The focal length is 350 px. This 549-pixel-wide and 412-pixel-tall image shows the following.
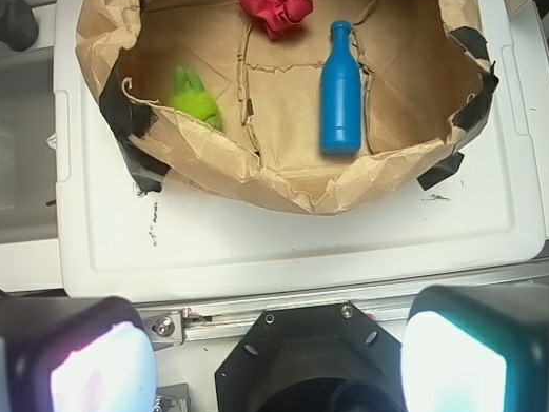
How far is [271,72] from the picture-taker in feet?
0.969

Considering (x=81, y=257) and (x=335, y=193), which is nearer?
(x=335, y=193)

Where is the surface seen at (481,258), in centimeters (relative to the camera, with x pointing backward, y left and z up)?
(-28.8, -17.3, -4.4)

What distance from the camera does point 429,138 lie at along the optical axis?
0.928 feet

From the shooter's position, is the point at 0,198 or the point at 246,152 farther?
the point at 0,198

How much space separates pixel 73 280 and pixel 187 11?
25.6 centimetres

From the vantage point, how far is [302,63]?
0.296 metres

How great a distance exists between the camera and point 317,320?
0.904 feet

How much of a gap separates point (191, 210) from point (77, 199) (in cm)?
10.1

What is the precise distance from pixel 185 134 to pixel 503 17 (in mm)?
313

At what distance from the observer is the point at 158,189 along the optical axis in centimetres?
29.2

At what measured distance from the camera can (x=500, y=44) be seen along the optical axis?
0.970 ft

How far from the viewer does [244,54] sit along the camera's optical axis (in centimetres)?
29.5

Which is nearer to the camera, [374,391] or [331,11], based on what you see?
[374,391]

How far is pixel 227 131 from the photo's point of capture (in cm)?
28.8

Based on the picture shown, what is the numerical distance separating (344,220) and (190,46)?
20.1 centimetres

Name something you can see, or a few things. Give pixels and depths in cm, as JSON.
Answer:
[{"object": "blue bottle", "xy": [341, 97], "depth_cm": 27.0}, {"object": "white tray", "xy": [294, 239], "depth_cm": 29.1}]

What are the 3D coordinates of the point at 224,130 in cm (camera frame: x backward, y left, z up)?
(-28.8, 4.1, 6.3)
